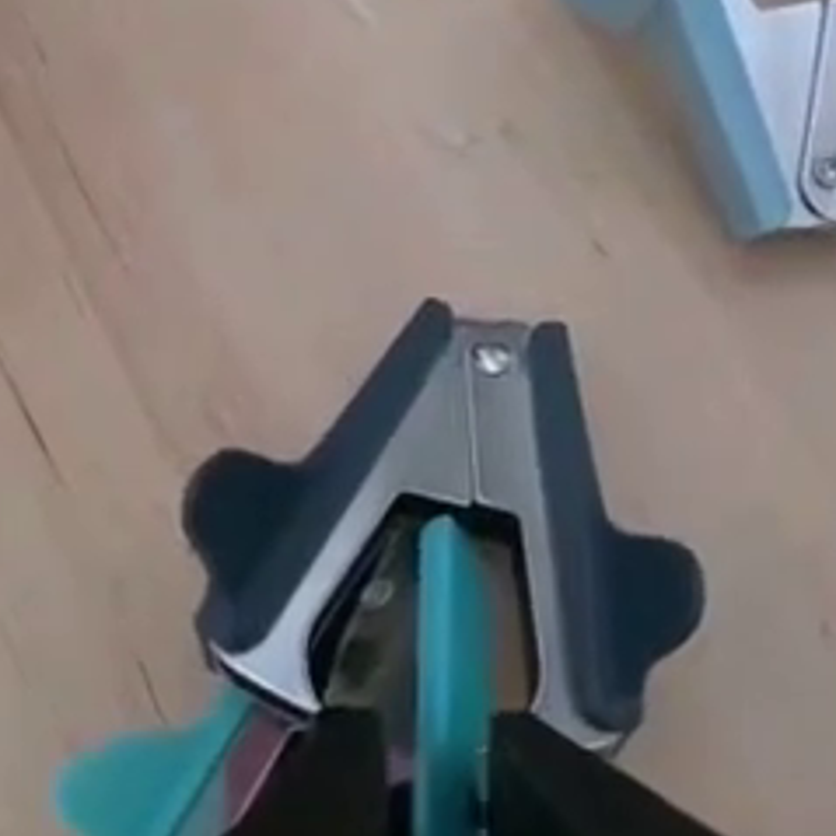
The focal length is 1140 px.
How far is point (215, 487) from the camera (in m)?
0.121
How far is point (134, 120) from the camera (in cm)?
15.6
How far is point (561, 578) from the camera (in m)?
0.120
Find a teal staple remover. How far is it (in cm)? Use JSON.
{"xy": [424, 540], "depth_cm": 12.5}
